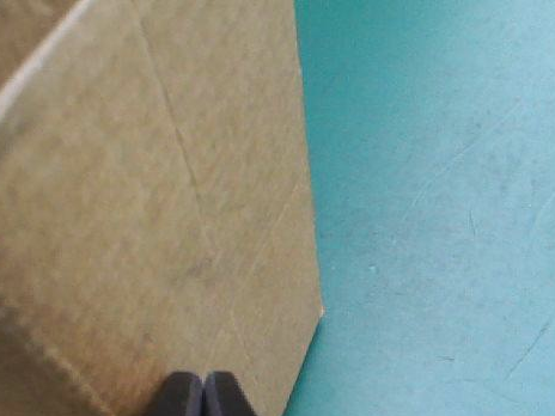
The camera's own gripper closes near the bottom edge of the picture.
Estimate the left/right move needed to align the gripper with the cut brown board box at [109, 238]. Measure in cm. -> 1.5 centimetres left
